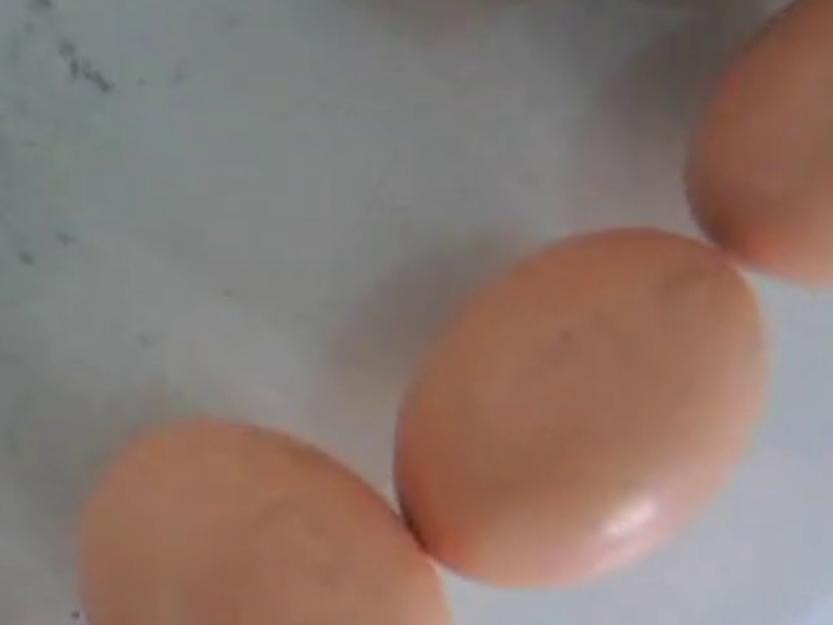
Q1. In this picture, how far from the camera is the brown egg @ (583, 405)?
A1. 6.3 in

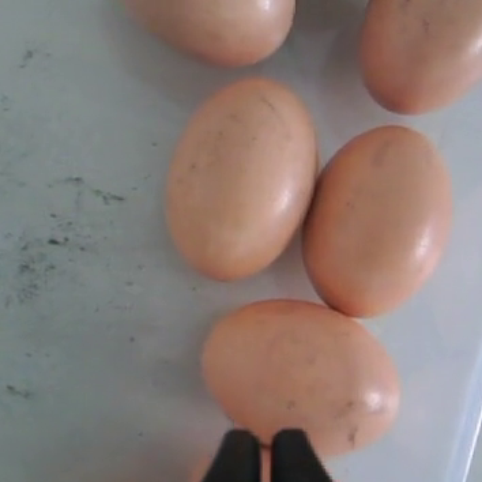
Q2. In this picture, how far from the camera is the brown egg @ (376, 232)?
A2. 7.3 in

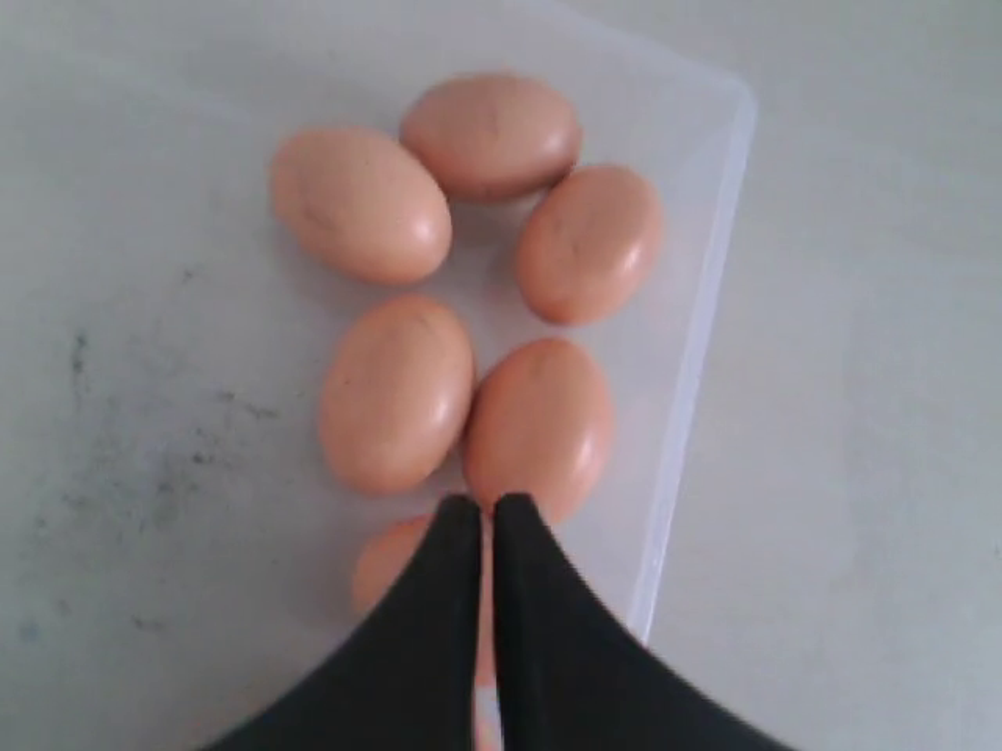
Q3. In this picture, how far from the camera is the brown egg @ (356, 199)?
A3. 8.4 in

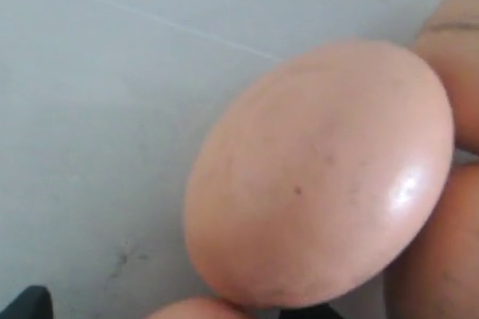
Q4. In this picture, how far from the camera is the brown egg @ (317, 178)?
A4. 3.3 in

